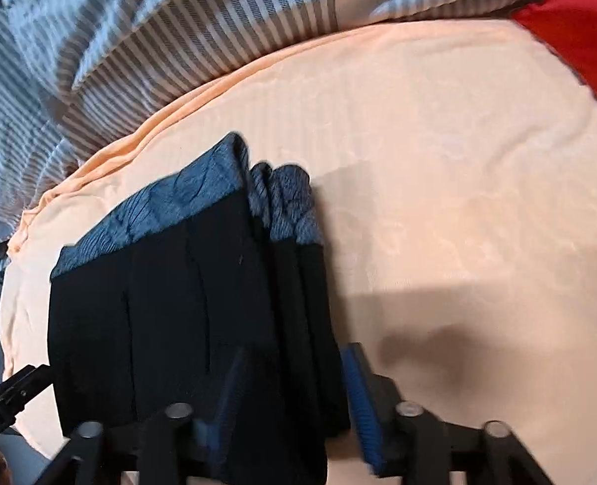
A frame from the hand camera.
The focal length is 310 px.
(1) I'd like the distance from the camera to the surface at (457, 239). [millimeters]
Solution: 175 mm
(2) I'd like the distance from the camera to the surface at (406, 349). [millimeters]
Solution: 168 mm
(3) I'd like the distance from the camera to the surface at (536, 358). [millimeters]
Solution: 134 mm
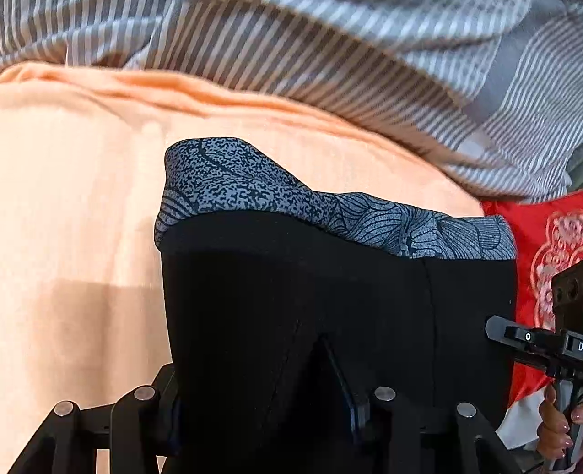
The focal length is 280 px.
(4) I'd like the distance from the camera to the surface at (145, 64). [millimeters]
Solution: 205 mm
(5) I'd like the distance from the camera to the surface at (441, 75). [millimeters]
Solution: 226 mm
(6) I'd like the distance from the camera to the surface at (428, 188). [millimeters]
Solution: 374 mm
